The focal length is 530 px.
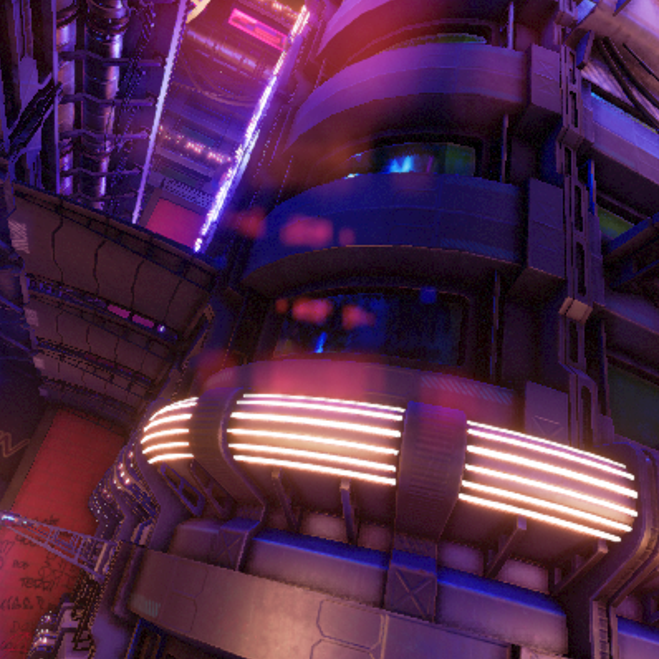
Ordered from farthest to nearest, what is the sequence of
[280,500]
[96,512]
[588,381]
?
1. [96,512]
2. [588,381]
3. [280,500]

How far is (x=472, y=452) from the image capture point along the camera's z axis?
499cm

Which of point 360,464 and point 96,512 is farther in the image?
point 96,512

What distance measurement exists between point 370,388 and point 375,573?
182 cm

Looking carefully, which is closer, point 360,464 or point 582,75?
point 360,464

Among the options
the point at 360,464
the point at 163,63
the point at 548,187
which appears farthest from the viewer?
the point at 163,63

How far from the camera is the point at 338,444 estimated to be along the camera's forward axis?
5164mm

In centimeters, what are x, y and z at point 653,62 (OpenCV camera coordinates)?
(555, -462, 890)

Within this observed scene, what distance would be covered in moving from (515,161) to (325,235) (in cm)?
326

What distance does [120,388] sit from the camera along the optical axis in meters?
18.4

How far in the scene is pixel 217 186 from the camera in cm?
2724

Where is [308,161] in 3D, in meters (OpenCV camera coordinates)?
(-0.41, -3.25, 9.89)

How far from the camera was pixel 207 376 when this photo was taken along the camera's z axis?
813cm

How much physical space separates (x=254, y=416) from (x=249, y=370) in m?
1.46

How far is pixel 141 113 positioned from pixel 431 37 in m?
9.11

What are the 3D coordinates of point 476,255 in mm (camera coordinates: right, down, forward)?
(1854, -963, 6756)

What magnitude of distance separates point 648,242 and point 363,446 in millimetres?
4912

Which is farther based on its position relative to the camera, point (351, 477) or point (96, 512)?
point (96, 512)

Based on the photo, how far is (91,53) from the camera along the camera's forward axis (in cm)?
1206

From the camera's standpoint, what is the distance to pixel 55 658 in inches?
578

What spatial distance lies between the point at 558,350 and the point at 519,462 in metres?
2.00

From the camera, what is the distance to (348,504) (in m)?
5.32

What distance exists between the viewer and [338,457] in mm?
5165
